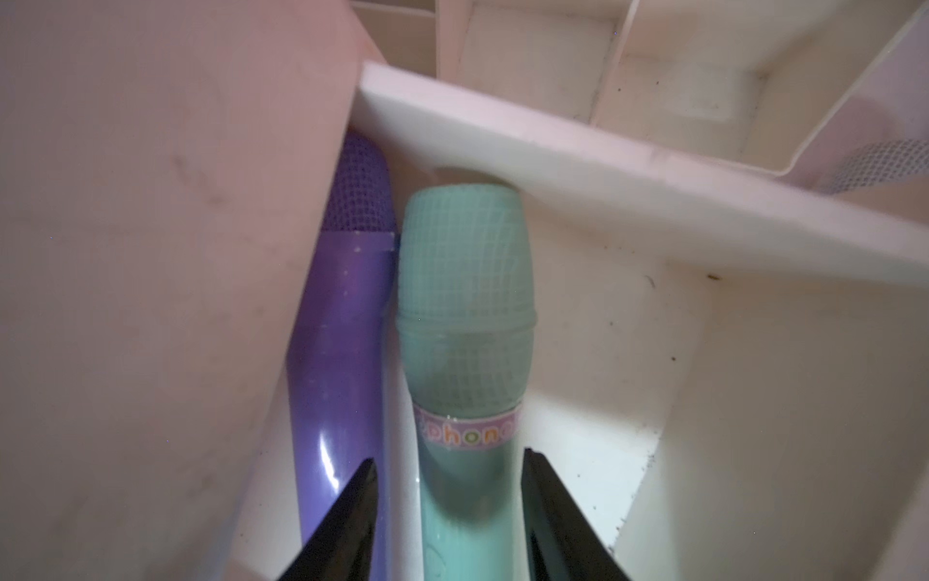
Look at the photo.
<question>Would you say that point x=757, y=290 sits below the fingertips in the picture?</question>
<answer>No.</answer>
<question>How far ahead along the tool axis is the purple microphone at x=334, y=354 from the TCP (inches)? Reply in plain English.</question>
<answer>In the gripper's forward direction, the gap from the tips to the purple microphone at x=334, y=354 measures 0.9in.</answer>
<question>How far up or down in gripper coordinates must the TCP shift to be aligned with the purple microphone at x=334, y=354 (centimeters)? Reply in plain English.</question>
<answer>In the gripper's own frame, the vertical correction needed to align with the purple microphone at x=334, y=354 is 2.4cm up.</answer>
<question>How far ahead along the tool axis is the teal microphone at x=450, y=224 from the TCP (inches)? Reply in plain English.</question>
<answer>In the gripper's forward direction, the gap from the tips to the teal microphone at x=450, y=224 measures 1.3in.</answer>
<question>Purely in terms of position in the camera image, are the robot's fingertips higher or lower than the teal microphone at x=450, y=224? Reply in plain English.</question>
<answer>In the camera image, the robot's fingertips appear lower than the teal microphone at x=450, y=224.</answer>
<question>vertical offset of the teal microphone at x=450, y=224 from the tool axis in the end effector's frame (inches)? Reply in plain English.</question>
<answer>For the arm to point straight at the teal microphone at x=450, y=224, its up/down shift in the gripper's own frame is 2.4in up.</answer>
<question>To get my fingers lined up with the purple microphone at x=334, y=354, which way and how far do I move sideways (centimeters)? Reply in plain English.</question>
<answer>Compared with the fingertips, the purple microphone at x=334, y=354 sits off to the side by 3.8cm left.</answer>
